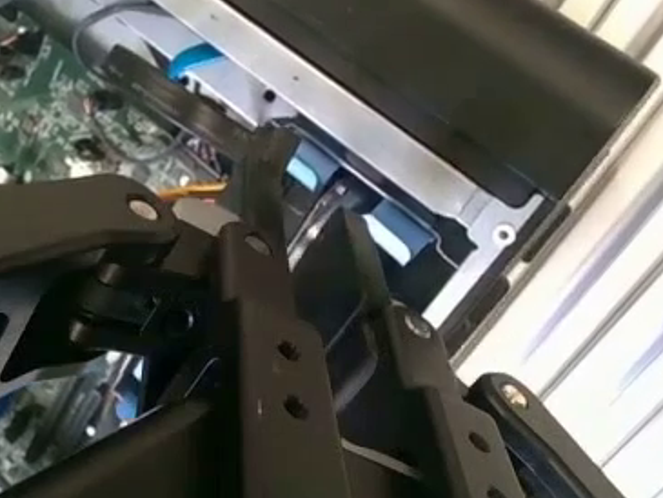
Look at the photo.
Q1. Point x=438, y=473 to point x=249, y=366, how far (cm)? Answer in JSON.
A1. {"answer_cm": 2.6}

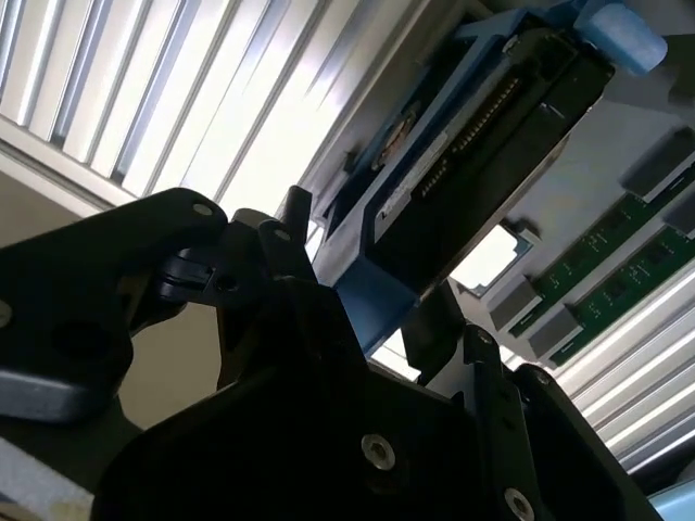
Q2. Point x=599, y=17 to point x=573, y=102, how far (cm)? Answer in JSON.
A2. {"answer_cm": 1.8}

